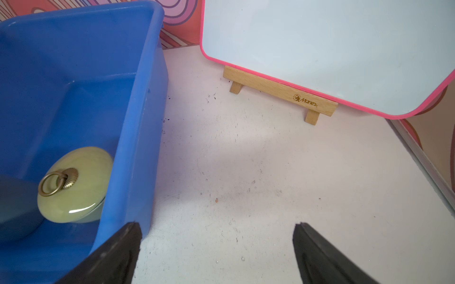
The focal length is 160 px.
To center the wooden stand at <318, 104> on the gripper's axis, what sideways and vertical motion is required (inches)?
right: 5.9; up: 1.0
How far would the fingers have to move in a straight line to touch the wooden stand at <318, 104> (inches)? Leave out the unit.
9.4
